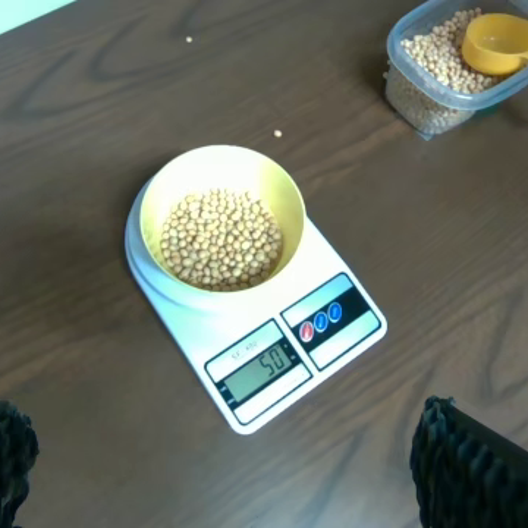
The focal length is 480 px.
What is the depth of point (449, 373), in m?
0.394
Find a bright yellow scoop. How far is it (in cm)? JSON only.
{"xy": [503, 37], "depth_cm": 45.4}
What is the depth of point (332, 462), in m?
0.363
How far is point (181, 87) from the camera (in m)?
0.496
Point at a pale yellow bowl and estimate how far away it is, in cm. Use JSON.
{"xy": [229, 167], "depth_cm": 37.9}
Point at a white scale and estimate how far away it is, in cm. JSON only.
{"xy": [264, 349], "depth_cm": 37.3}
